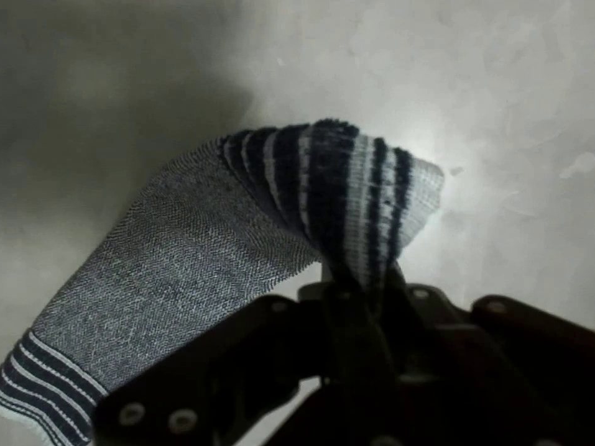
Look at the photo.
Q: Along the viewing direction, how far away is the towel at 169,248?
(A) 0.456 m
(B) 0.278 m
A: A
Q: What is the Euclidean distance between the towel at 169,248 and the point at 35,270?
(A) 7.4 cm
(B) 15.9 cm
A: B
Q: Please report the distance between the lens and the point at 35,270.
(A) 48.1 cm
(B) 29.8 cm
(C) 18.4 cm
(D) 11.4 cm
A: A
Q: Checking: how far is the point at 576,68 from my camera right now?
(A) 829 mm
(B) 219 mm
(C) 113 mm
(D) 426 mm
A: D
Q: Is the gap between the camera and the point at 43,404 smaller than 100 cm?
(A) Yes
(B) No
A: A
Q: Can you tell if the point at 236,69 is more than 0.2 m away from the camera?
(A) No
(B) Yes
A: B
